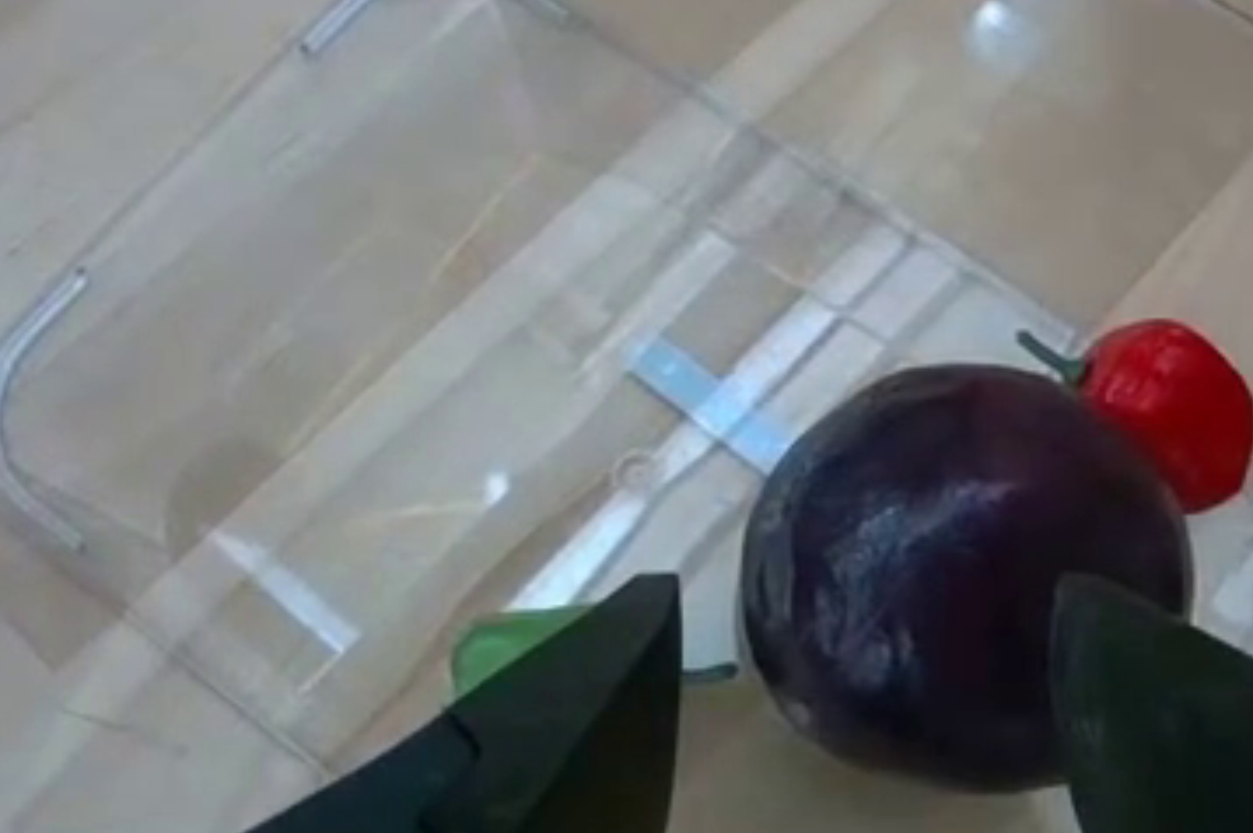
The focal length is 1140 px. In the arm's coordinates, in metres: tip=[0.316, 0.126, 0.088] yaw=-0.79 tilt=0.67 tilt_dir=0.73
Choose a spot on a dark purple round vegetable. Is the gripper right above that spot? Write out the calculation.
Dark purple round vegetable: at (960, 491)
Spot straight below the gripper: (838, 676)
Offset right in the picture ≈ 0.016 m
Offset up in the picture ≈ 0.023 m
Picture right, in the arm's axes = (cos(yaw), sin(yaw)) = (cos(-0.79), sin(-0.79)) = (0.704, -0.710)
Picture up, in the arm's axes = (-sin(yaw), cos(yaw)) = (0.710, 0.704)
Move = offset right * picture right + offset up * picture up = 0.016 * (0.704, -0.710) + 0.023 * (0.710, 0.704) = (0.028, 0.005) m
Goal = tip + move = (0.316, 0.126) + (0.028, 0.005) = (0.344, 0.131) m
Distance to move = sqrt(0.028^2 + 0.005^2) = 0.028 m
Lined up (within 0.02 m)? 0.028 >= 0.02, so no
